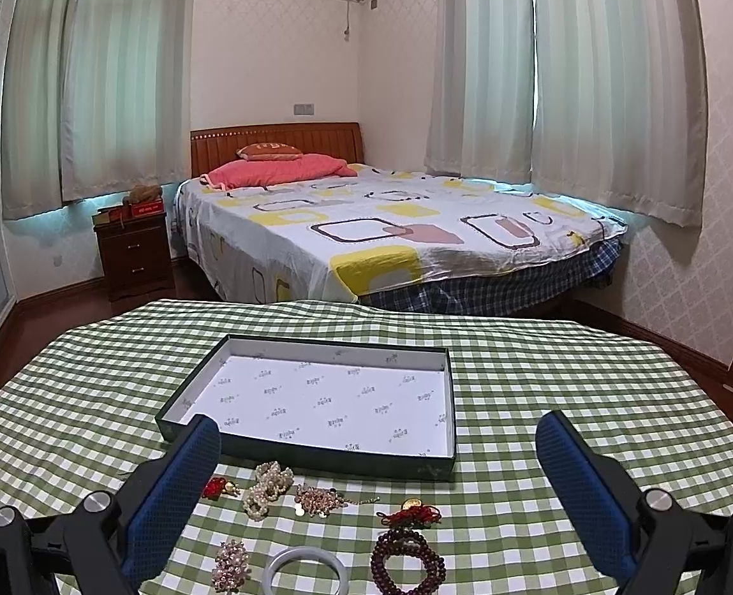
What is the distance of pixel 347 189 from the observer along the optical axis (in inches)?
73.63

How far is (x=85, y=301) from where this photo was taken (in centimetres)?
204.9

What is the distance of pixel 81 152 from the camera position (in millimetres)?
1830

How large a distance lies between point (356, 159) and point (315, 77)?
2.524 ft

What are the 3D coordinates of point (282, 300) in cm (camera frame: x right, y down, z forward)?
(-21.5, 0.6, 99.3)

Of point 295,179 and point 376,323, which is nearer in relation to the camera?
point 376,323

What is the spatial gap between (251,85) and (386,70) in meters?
1.016

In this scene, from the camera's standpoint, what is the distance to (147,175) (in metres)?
2.181

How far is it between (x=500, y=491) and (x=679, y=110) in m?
1.628

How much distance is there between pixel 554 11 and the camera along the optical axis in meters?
1.366

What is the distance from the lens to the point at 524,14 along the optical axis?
151.0cm

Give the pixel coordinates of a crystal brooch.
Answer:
(231, 564)

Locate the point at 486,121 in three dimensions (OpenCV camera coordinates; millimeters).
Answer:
(646, -964, 1907)

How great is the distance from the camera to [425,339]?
619mm

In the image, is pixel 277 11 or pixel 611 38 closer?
pixel 611 38

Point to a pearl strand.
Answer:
[265,488]

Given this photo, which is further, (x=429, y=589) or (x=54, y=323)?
(x=54, y=323)

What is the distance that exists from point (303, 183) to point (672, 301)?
204.8cm

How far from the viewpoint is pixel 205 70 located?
87.61 inches

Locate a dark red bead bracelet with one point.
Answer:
(407, 568)
